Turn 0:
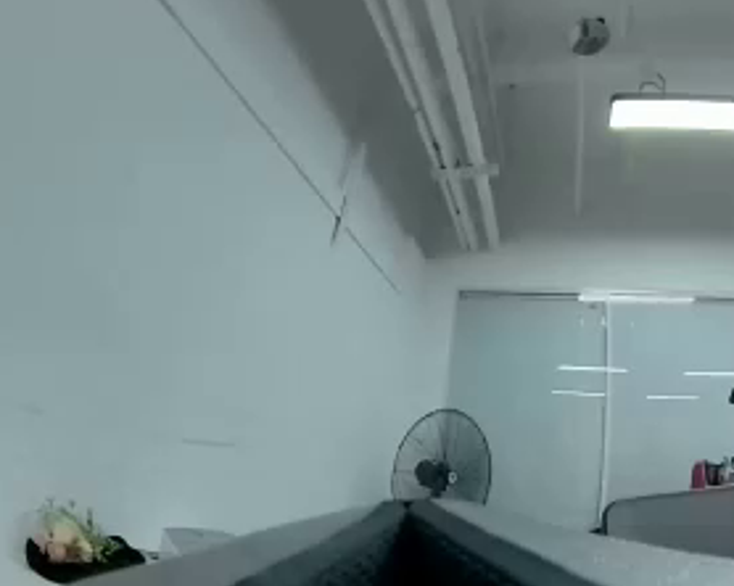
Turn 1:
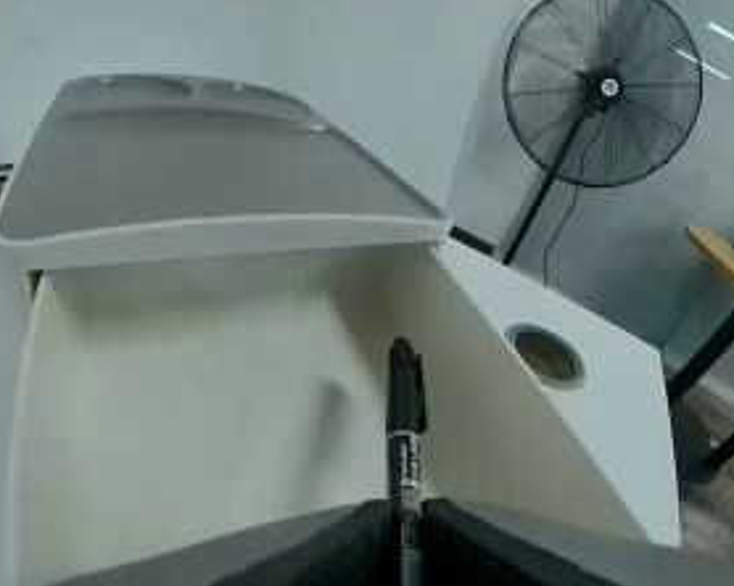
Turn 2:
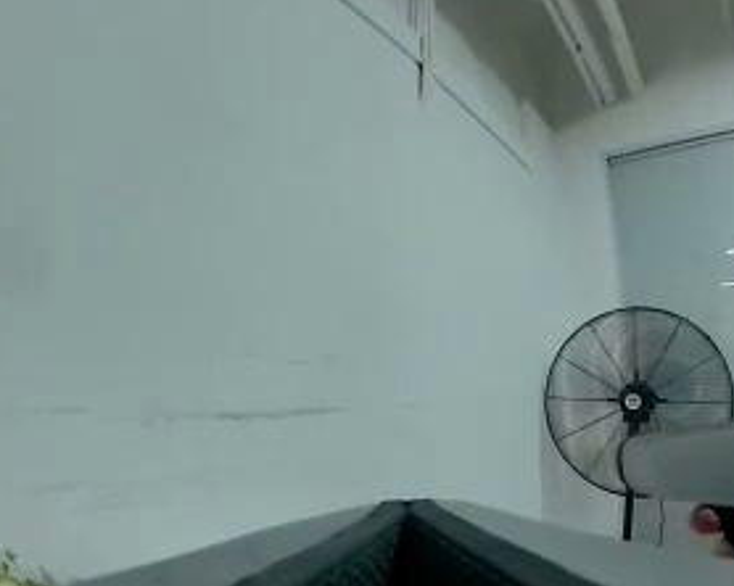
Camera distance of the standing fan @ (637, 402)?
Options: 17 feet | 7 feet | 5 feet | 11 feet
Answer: 5 feet
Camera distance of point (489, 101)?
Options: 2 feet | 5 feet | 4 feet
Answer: 5 feet
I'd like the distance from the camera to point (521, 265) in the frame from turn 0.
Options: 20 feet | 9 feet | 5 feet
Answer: 9 feet
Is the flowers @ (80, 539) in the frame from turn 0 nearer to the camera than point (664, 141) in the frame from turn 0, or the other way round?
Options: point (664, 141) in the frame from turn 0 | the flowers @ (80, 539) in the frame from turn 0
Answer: the flowers @ (80, 539) in the frame from turn 0
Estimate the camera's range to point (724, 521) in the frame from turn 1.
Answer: 3 feet
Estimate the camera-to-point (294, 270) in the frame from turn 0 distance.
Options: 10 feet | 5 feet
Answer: 5 feet
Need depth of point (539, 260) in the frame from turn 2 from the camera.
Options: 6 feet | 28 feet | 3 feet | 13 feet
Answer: 6 feet
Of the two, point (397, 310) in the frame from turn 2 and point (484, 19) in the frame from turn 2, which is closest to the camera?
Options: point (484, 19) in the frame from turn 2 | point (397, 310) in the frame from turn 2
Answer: point (397, 310) in the frame from turn 2
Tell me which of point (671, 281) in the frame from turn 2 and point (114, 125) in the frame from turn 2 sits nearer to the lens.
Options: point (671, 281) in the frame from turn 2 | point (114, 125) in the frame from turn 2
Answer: point (114, 125) in the frame from turn 2
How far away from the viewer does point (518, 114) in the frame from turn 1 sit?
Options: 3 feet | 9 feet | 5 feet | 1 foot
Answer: 5 feet
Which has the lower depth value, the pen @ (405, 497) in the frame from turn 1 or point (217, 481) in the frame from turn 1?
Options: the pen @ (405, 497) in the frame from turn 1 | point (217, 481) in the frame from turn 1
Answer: the pen @ (405, 497) in the frame from turn 1
